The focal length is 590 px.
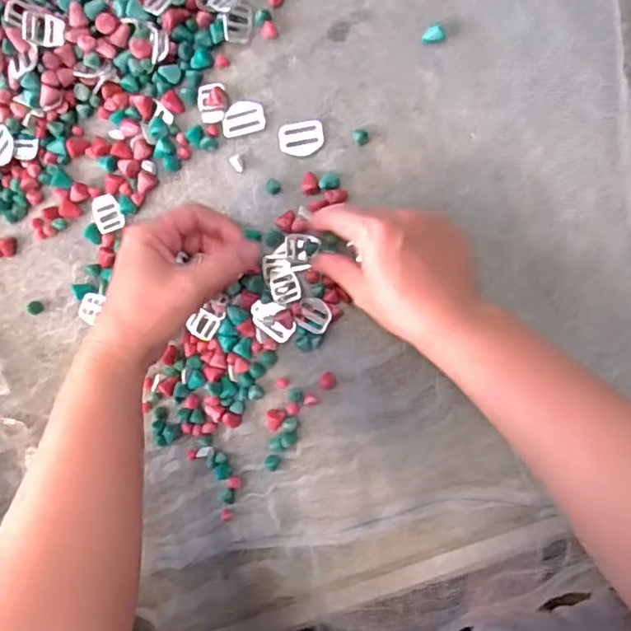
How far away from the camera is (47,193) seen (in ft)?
1.549

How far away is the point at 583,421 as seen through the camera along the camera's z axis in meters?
0.301

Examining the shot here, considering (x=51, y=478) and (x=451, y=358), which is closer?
(x=51, y=478)

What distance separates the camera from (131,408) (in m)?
0.355

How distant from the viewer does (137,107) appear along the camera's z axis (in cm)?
44.6

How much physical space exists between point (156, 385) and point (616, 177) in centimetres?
36.7

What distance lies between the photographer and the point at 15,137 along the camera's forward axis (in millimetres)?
451

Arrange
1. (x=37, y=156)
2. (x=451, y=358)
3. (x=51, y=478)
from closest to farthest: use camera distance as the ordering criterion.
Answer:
(x=51, y=478) → (x=451, y=358) → (x=37, y=156)

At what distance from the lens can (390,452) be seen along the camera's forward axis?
0.448m

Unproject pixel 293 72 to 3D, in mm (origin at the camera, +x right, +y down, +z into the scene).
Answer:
(-16, -182, 439)

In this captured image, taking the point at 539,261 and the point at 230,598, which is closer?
the point at 539,261

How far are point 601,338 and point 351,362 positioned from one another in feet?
0.593

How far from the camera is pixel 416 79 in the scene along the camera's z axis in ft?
1.405

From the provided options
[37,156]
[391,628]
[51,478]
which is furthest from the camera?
[37,156]

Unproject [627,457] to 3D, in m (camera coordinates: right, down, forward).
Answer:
(0.151, 0.069, 0.284)

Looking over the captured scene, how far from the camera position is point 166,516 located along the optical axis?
1.558 feet

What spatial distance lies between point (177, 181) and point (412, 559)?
34.6 centimetres

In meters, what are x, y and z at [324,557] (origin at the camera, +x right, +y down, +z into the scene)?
(0.007, 0.186, 0.451)

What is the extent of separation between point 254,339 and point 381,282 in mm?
134

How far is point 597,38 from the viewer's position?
384 millimetres

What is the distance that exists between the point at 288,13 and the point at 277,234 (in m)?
0.163

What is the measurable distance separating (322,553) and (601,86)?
38.6 centimetres

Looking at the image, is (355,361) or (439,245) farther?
(355,361)
